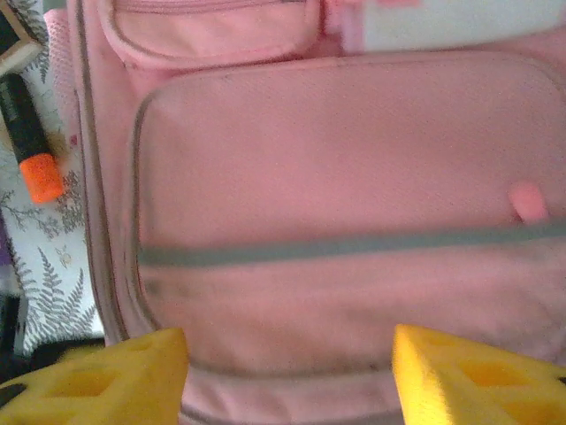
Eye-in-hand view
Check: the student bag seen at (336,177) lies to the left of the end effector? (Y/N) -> N
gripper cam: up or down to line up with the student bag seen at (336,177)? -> Up
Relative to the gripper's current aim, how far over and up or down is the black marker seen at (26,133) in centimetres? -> Left 20.3 centimeters, up 1.4 centimeters
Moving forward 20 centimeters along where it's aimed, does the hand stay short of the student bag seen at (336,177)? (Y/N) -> N
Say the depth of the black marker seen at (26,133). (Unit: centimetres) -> Approximately 26.9 centimeters
